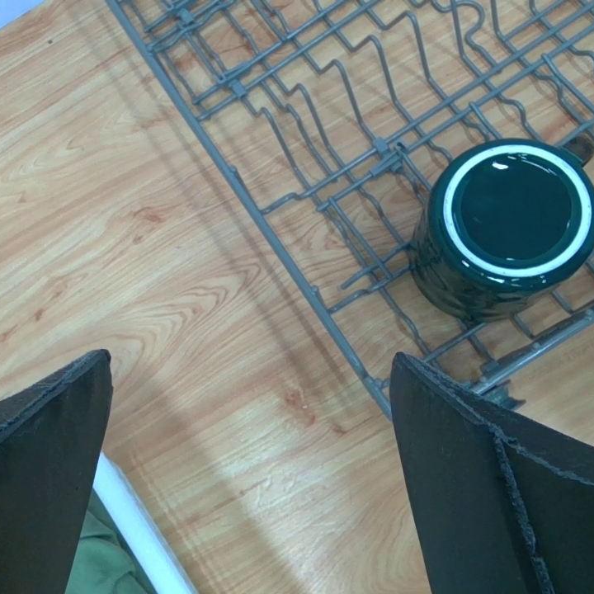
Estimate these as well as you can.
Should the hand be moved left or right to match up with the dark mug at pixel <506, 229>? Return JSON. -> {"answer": "right"}
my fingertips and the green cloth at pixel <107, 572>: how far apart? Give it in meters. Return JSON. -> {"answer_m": 0.236}
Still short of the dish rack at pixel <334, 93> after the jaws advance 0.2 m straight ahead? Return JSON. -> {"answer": true}
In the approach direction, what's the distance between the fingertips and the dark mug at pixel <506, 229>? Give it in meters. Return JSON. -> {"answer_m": 0.118}
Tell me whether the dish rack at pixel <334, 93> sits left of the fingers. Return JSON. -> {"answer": false}
